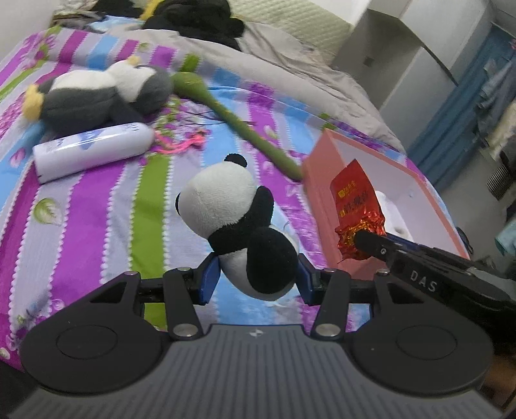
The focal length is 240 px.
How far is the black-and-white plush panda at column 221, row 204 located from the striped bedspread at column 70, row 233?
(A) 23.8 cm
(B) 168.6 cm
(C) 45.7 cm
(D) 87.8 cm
A
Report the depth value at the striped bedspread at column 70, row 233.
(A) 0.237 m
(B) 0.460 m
A
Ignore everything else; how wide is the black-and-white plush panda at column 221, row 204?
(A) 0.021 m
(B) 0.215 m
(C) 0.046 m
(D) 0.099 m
C
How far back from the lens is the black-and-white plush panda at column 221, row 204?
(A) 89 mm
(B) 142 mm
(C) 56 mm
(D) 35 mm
B
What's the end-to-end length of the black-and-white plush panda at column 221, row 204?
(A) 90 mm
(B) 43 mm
A
